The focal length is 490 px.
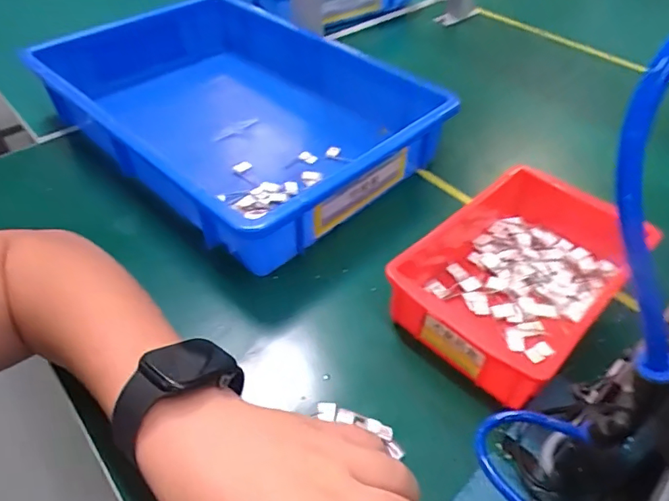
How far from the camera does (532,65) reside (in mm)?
914

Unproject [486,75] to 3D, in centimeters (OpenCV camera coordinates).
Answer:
(28.9, -33.2, 92.2)

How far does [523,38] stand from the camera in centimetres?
88.0

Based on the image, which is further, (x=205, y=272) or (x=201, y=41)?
(x=201, y=41)

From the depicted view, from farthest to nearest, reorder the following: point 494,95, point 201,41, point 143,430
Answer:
point 494,95 > point 201,41 > point 143,430

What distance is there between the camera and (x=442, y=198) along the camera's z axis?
52.6 centimetres

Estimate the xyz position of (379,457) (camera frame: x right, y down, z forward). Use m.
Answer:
(0.025, 0.113, 0.267)

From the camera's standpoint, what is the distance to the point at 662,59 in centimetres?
15.6

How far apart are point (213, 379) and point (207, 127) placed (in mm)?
338

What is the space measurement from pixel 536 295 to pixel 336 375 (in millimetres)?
182

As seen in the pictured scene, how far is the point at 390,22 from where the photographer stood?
31.91 inches

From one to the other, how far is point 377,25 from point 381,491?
737 mm

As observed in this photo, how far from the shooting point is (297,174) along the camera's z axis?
52.7 cm

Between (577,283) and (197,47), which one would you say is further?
(197,47)

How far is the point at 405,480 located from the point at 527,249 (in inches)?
10.00

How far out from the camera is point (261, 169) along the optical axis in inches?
20.73

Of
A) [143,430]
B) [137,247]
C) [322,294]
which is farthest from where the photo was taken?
[137,247]

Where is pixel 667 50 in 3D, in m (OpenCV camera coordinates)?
(0.107, -0.065, 0.156)

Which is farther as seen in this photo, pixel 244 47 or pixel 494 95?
pixel 494 95

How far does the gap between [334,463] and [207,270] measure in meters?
0.238

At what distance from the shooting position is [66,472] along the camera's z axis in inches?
37.62

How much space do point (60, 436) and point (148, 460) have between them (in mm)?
873

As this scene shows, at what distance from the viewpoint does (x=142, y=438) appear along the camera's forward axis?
0.799 feet
